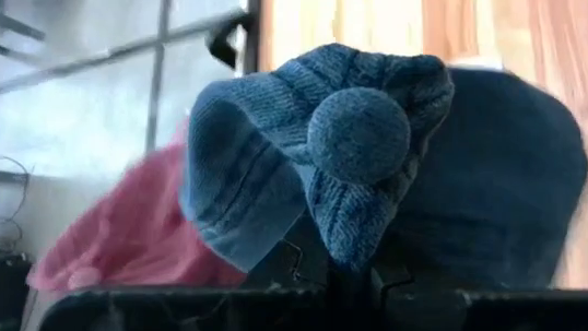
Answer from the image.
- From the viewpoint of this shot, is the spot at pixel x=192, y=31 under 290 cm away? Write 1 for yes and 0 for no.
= 1
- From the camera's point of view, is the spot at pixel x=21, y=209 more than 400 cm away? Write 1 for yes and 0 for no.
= 0
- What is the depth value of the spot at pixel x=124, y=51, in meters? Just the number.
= 2.187
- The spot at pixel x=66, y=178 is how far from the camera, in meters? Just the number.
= 2.280
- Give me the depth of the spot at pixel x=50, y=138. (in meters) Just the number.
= 2.452
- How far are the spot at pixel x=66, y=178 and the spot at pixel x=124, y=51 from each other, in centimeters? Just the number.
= 88.9
